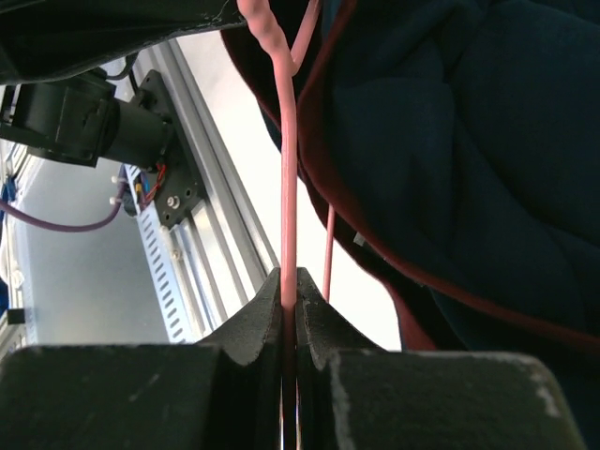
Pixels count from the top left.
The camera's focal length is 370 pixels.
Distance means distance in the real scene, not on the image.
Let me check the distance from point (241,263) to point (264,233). About 3.5 centimeters.
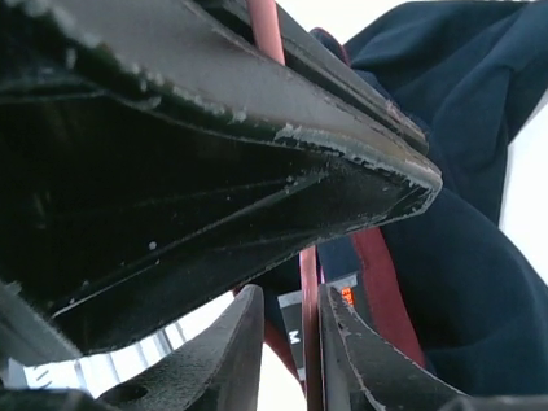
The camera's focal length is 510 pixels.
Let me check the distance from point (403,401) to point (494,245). About 22.4 centimeters.
